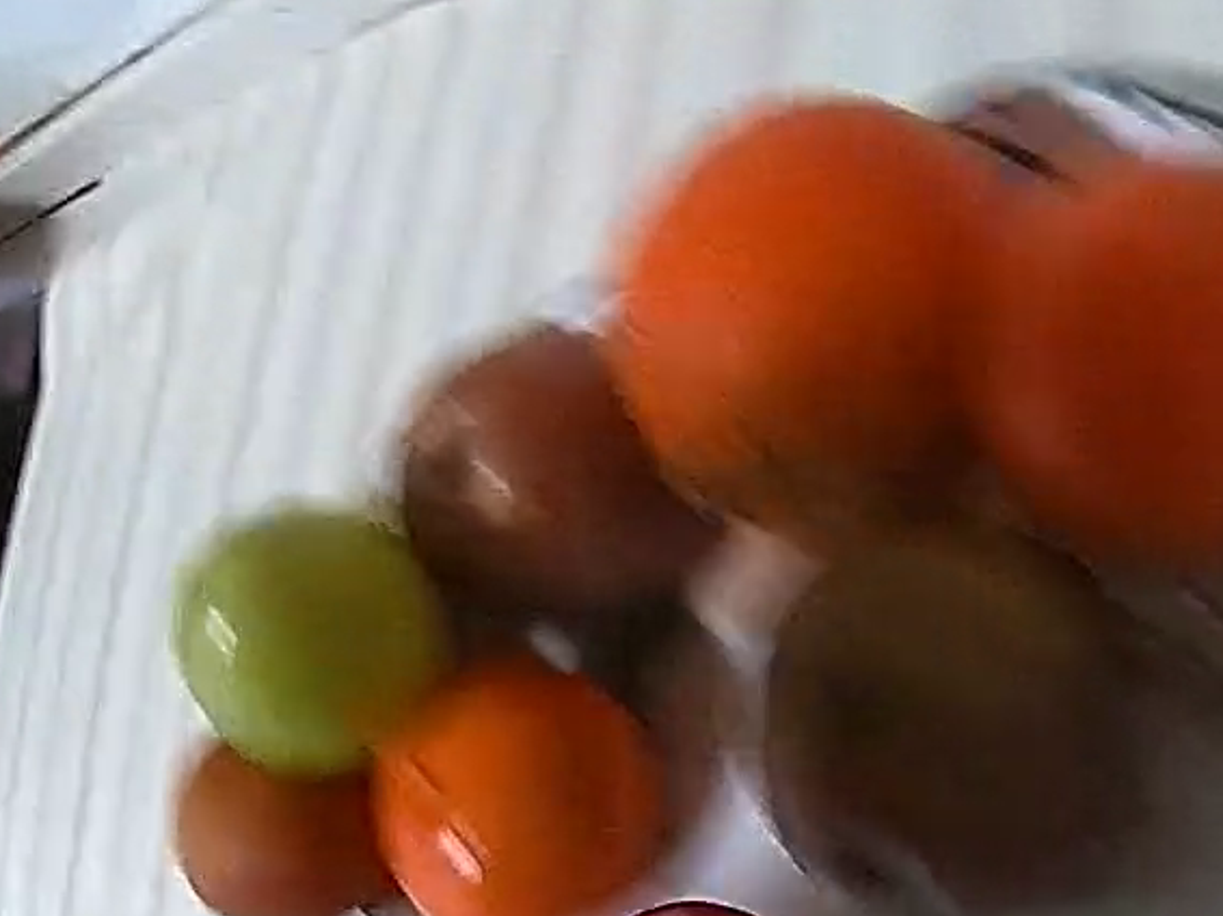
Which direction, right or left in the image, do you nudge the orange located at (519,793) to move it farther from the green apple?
Right
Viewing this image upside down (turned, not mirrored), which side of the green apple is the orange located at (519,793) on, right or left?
Left
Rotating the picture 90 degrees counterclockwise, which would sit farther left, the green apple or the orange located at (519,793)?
The green apple
